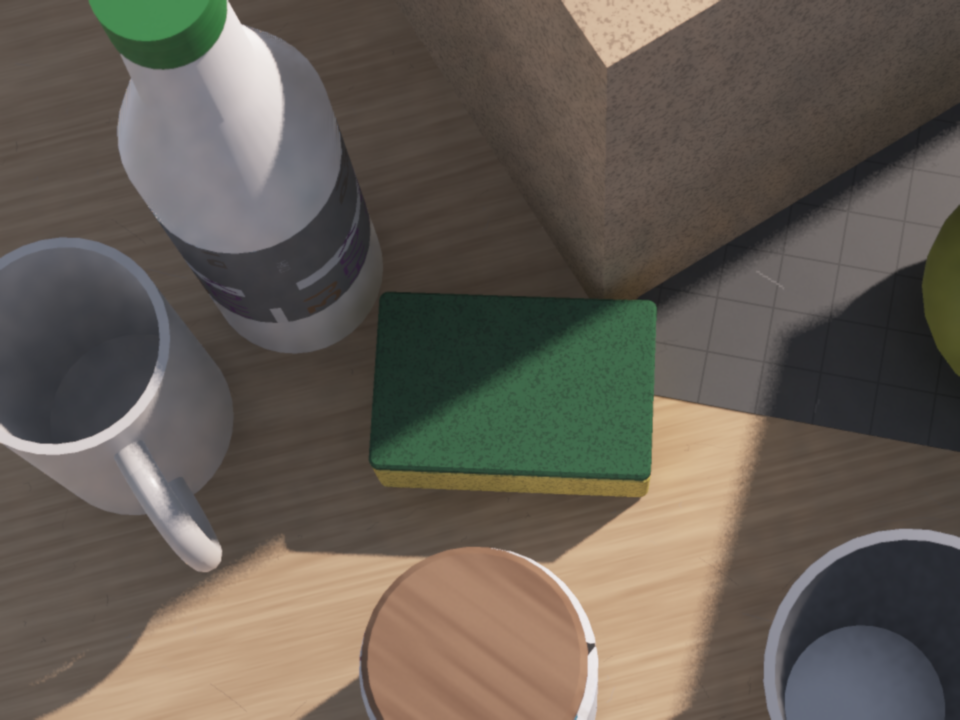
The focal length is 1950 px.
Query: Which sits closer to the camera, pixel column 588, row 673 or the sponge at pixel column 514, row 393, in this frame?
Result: Pixel column 588, row 673.
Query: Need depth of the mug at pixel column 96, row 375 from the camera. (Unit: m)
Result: 0.666 metres.
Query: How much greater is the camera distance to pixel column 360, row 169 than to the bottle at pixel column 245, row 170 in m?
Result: 0.166 metres.
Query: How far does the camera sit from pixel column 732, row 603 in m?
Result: 0.639 metres.
